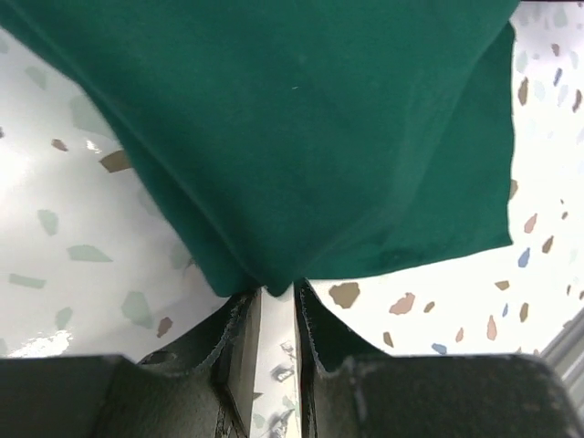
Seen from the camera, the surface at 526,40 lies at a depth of 24.7 centimeters.
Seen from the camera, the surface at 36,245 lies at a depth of 12.5 centimeters.
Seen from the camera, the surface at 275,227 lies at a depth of 14.9 centimeters.
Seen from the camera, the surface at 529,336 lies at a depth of 27.7 centimeters.
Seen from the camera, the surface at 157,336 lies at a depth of 14.6 centimeters.
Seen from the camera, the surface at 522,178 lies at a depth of 25.7 centimeters.
